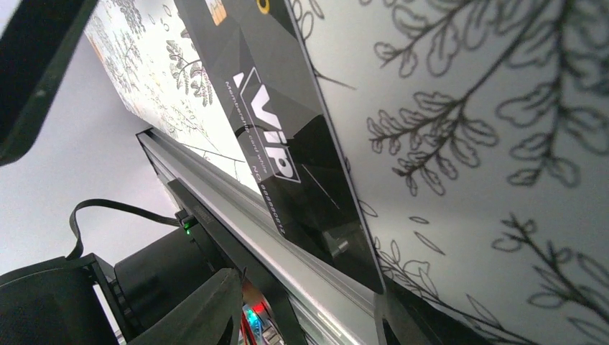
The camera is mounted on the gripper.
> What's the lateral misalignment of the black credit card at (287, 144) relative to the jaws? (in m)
0.006 meters left
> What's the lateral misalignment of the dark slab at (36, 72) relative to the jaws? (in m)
0.066 meters left
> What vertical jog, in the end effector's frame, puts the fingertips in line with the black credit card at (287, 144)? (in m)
0.047 meters up
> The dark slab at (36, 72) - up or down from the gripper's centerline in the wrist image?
up
